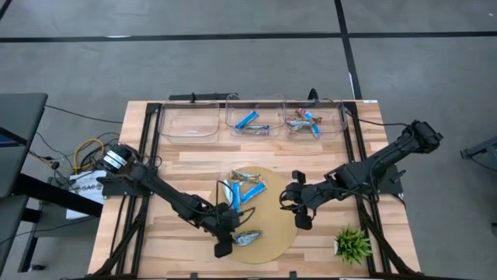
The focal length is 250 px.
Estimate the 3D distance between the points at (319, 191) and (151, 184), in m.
0.45
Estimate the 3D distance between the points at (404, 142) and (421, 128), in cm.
8.9
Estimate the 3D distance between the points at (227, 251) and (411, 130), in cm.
64.2
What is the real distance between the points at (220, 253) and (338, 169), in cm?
44.5
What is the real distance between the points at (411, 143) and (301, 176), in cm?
32.3
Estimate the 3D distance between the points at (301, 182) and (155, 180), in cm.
44.9
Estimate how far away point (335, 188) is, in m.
0.67
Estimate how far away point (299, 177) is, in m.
0.80
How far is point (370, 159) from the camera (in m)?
0.67
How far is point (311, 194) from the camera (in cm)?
65.7
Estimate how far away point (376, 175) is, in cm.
87.4
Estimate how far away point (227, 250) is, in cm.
78.0
